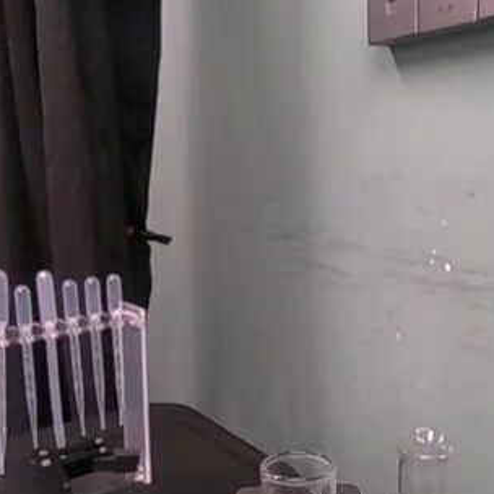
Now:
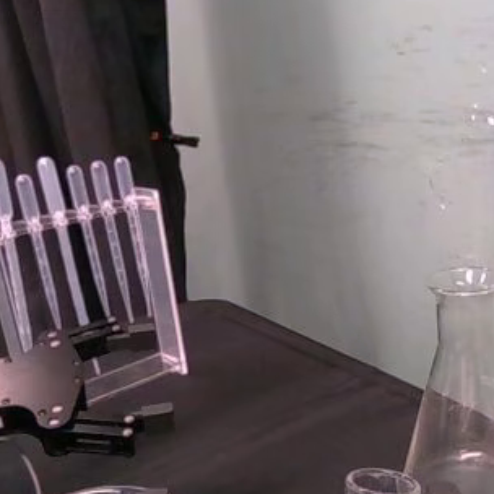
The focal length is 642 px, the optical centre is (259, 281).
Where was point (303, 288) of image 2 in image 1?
[257, 392]
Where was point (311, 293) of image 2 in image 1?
[264, 398]
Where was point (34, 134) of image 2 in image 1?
[17, 223]
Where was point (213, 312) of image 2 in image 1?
[175, 418]
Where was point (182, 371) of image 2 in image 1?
[146, 480]
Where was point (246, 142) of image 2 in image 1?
[216, 246]
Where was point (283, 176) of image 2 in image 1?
[249, 284]
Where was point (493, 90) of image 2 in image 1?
[451, 241]
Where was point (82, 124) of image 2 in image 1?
[67, 221]
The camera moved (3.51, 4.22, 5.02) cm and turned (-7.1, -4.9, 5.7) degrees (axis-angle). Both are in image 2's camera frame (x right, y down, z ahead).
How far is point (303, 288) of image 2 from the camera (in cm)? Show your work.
Match in image 1: (257, 392)
Lens distortion: small
Corrected for the turn = (257, 392) rotated by (7.1, 4.9, -5.7) degrees = (319, 309)
Disparity in y = 309 - 288 = 21 px
Pixels from centre = 309 - 281 = 28 px
Depth = (focal length * move down - pixels from centre * move ahead) / disparity = (642 * 4.22 - 28 * 5.02) / 21 = (2709.24 - 140.56) / 21 = 2568.68 / 21 = 122.3 cm
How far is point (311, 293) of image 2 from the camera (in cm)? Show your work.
Match in image 1: (264, 398)
Lens distortion: small
Corrected for the turn = (264, 398) rotated by (7.1, 4.9, -5.7) degrees = (326, 314)
Disparity in y = 314 - 293 = 21 px
Pixels from centre = 314 - 281 = 33 px
Depth = (focal length * move down - pixels from centre * move ahead) / disparity = (642 * 4.22 - 33 * 5.02) / 21 = (2709.24 - 165.66) / 21 = 2543.58 / 21 = 121.1 cm
